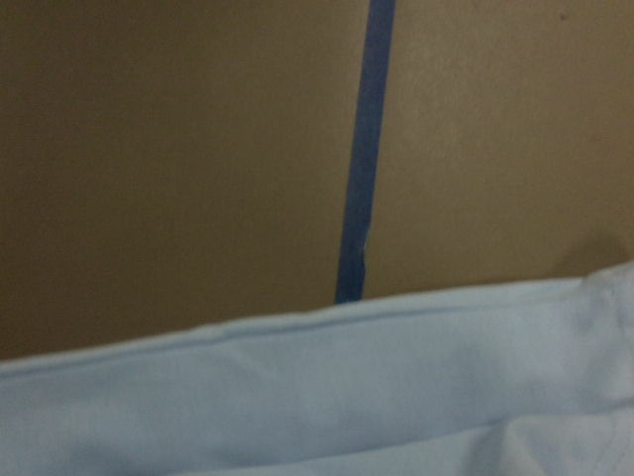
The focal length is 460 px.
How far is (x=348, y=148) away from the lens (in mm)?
169

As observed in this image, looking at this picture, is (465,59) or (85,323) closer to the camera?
(85,323)

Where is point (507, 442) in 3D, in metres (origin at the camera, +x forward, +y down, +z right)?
(0.159, 0.071, 0.066)

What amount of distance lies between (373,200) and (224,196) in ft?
0.177

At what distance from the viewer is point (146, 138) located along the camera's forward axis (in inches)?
6.37

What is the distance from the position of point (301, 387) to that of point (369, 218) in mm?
64

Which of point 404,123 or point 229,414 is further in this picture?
point 404,123

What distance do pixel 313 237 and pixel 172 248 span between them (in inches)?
1.93

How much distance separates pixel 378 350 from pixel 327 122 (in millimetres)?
84

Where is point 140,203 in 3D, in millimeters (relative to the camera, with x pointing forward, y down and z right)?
(159, -11, -62)

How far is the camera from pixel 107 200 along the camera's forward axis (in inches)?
6.23

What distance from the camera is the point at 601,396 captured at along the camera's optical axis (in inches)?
6.57

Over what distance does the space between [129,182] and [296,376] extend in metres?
0.088

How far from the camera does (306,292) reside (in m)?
0.162

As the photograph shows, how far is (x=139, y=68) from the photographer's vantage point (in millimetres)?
164

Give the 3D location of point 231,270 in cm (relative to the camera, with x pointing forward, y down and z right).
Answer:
(16.0, 1.2, -3.0)

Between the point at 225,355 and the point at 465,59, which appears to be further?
the point at 465,59

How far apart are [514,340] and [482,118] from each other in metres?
0.084

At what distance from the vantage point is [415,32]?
0.177 metres

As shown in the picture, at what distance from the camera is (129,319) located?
0.507ft

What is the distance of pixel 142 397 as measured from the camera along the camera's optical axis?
0.146 meters
